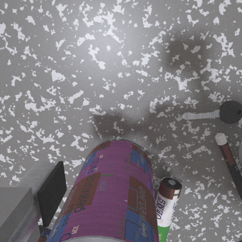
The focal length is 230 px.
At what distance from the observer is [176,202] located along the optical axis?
0.694ft

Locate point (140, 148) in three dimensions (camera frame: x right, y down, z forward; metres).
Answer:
(0.020, 0.027, 0.217)

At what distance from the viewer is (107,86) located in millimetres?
202

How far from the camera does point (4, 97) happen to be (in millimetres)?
212

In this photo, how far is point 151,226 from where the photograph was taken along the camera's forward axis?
0.420 feet

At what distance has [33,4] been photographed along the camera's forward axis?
0.19m

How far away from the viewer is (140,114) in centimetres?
20.7

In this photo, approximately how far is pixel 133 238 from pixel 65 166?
0.14 meters

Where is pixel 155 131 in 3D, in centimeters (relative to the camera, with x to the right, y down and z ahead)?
(3.3, 1.0, 21.1)

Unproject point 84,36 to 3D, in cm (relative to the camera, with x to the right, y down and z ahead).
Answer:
(-3.0, -7.0, 19.0)

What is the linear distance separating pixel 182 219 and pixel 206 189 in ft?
0.14

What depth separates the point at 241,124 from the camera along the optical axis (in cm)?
20.2

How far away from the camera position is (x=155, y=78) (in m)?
0.20

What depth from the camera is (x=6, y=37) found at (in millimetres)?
196
